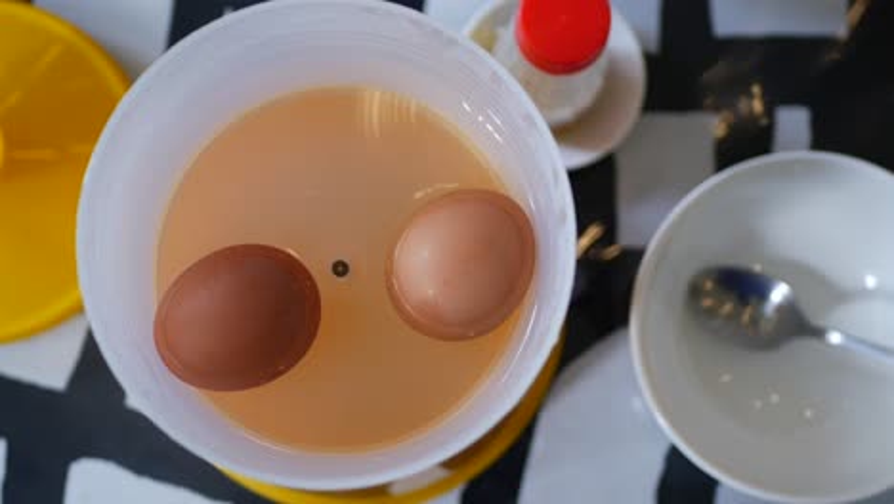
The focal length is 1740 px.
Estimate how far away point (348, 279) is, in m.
0.610
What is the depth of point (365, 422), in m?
0.606
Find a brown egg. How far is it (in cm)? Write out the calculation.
Pixel: (237, 317)
Endpoints: (161, 356), (314, 281)
Apparent size = sqrt((314 - 161)^2 + (356 - 281)^2) = 170 px
Real size ≈ 5.5 cm
Distance = focal length * real size / apparent size = 1740 * 5.5 / 170 = 56.3 cm
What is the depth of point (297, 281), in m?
0.575
